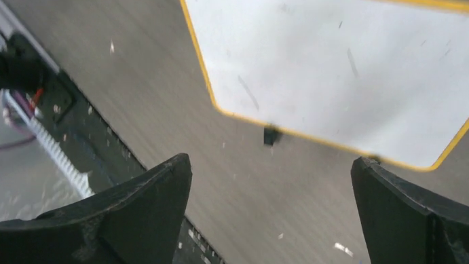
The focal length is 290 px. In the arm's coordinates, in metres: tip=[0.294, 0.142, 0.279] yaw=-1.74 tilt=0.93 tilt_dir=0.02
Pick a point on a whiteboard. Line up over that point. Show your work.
Whiteboard: at (370, 68)
Spot straight below the gripper: (321, 146)
Error right in the image ≈ 0.059 m
Error up in the image ≈ 0.076 m
Image right, in the arm's axes = (cos(yaw), sin(yaw)) = (cos(-1.74), sin(-1.74)) = (-0.168, -0.986)
Image up, in the arm's axes = (-sin(yaw), cos(yaw)) = (0.986, -0.168)
Move = error right · image right + error up · image up = 0.059 · (-0.168, -0.986) + 0.076 · (0.986, -0.168) = (0.065, -0.071) m
New position = tip + move = (0.294, 0.142) + (0.065, -0.071) = (0.359, 0.071) m
Distance to move = √(0.065² + (-0.071)²) = 0.096 m
Lined up already (within 0.02 m)? 0.096 ≥ 0.02, so no
